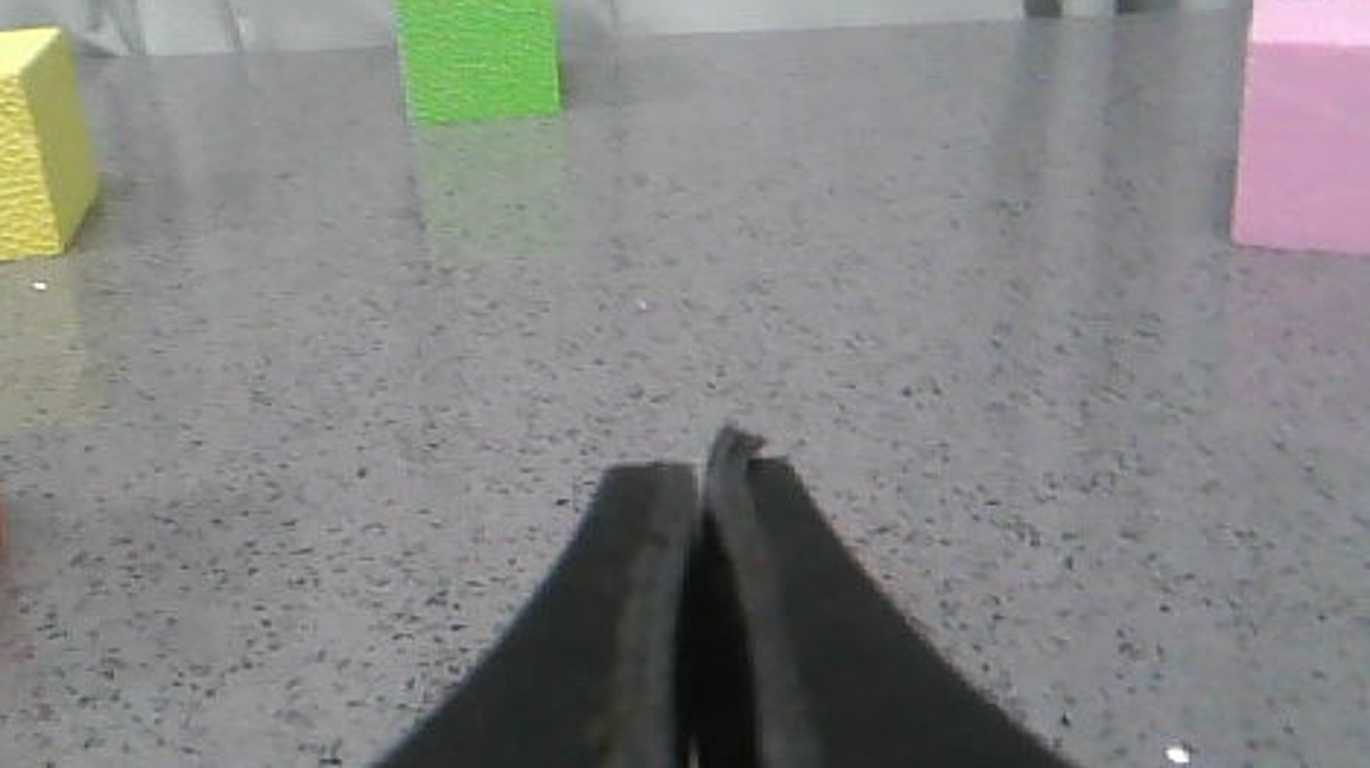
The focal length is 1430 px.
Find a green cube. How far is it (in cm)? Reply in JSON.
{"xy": [474, 4], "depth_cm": 55.5}
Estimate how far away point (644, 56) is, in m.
0.654
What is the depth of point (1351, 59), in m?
0.383
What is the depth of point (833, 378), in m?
0.351
